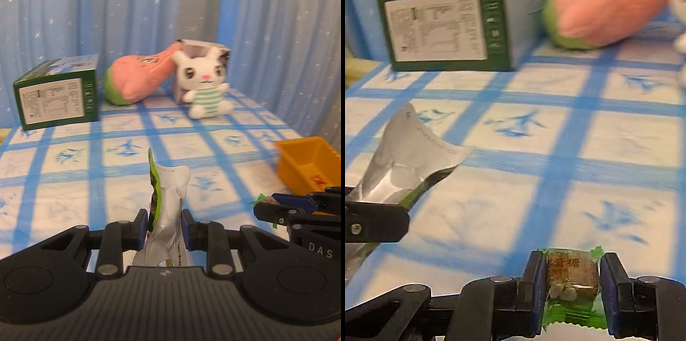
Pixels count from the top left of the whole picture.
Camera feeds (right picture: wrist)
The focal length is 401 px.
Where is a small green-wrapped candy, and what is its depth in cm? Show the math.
Pixel: (572, 289)
Edges: (571, 249), (574, 324)
Apparent span = sqrt((574 - 571)^2 + (324 - 249)^2) = 75 px
Actual span ≈ 2.6 cm
Depth = focal length * actual span / apparent span = 401 * 2.6 / 75 = 13.9 cm
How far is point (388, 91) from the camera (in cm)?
49.3
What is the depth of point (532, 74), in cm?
49.4
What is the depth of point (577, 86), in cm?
46.2
